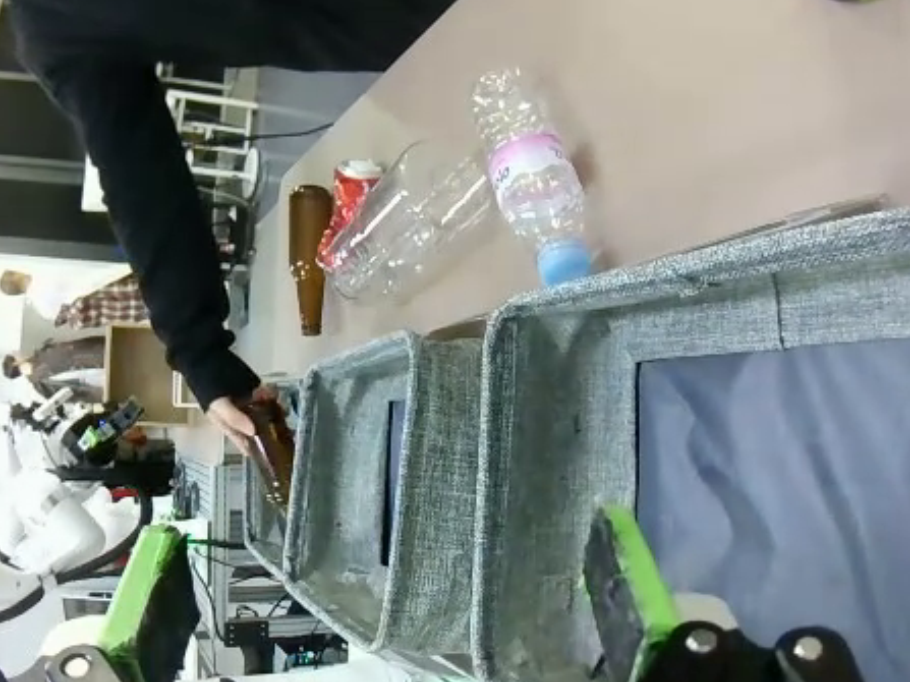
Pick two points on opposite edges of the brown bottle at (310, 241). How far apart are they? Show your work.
True span ≈ 19.3 cm
Opposite edges: (310, 186), (310, 334)
Apparent span = 334 − 186 = 148 px
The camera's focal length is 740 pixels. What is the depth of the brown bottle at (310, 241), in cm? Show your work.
Depth = focal length × true span / apparent span = 740 × 19.3 / 148 = 96.5 cm
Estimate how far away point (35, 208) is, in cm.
538.5
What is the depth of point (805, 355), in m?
0.290
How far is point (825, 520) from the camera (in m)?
0.273
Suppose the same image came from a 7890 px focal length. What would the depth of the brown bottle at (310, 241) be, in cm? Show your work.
Depth = focal length × true span / apparent span = 7890 × 19.3 / 148 = 1028.9 cm
